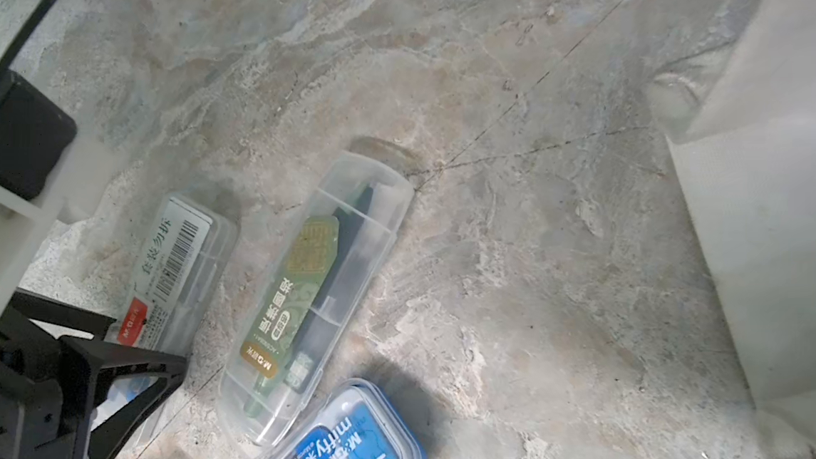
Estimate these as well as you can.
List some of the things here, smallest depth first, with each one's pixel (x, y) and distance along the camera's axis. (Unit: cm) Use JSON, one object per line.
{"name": "clear plastic box", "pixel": [342, 236], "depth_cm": 21.6}
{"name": "clear plastic box", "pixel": [188, 244], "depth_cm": 26.1}

